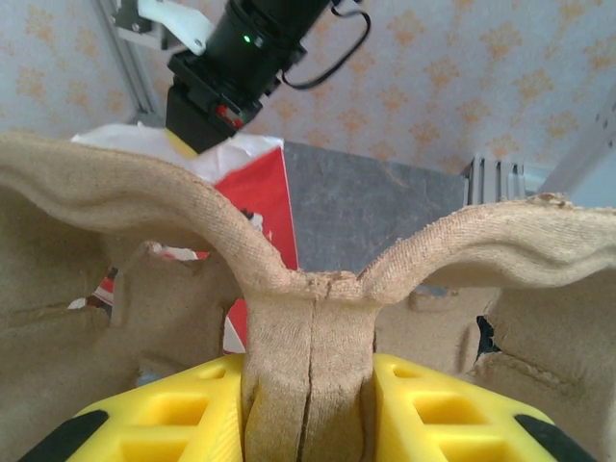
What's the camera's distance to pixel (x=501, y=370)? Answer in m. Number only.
0.131
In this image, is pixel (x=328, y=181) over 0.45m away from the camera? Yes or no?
Yes
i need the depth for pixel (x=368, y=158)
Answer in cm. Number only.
73.4
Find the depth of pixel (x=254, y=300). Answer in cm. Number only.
7.4
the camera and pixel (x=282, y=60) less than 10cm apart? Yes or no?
No
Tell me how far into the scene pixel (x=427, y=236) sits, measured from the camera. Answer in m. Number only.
0.072
